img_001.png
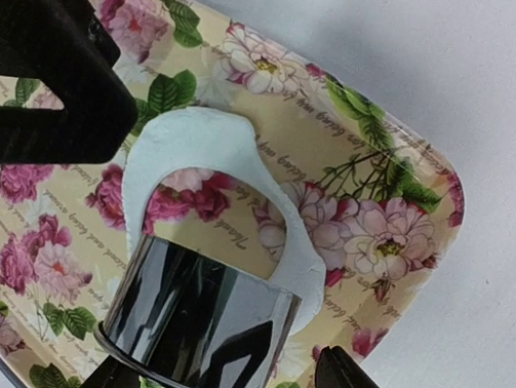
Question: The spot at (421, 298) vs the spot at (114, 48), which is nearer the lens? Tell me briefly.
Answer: Going with the spot at (114, 48).

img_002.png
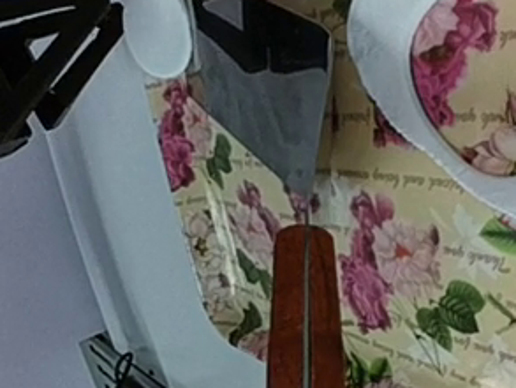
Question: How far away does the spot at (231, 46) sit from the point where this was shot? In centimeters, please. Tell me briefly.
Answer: The depth is 24.5 cm.

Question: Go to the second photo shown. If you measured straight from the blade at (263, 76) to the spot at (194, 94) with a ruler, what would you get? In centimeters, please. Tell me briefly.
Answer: I get 7.8 cm.

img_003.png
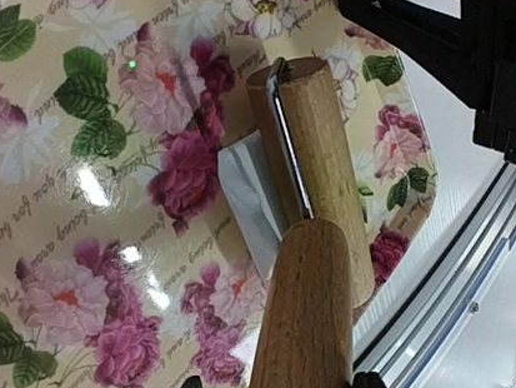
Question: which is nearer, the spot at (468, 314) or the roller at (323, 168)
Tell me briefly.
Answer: The closer one is the roller at (323, 168).

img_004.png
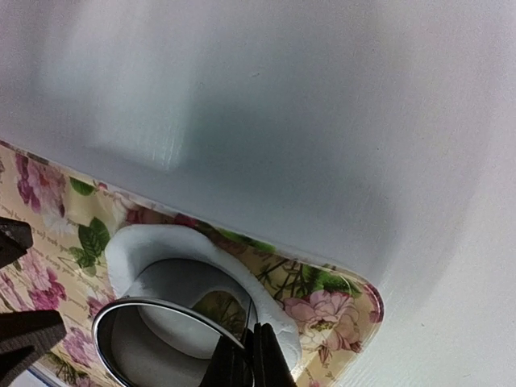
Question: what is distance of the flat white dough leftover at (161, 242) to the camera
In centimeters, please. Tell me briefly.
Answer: It's about 9.9 cm away.

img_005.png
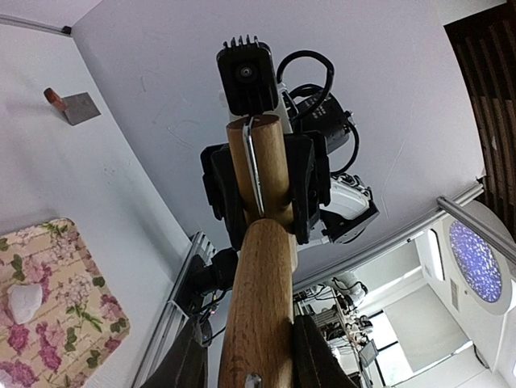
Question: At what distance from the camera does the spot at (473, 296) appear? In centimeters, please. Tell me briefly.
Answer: About 272.0 cm from the camera.

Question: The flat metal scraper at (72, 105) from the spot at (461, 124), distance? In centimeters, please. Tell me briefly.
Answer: Straight line: 105.0 cm.

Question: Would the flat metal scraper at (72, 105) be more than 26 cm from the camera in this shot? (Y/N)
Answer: Y

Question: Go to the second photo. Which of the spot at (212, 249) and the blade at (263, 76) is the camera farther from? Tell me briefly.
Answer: The spot at (212, 249), I'd say.

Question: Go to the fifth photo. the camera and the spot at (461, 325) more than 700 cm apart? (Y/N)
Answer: N

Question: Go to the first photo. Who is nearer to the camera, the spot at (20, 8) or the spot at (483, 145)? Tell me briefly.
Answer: Looks like the spot at (20, 8).

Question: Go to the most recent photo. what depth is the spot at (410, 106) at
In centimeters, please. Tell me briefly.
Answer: Approximately 65.0 cm.

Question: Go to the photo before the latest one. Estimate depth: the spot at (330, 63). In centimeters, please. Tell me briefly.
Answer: Close to 7.8 cm.

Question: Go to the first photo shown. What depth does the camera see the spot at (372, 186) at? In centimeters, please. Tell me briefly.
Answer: About 13.2 cm from the camera.

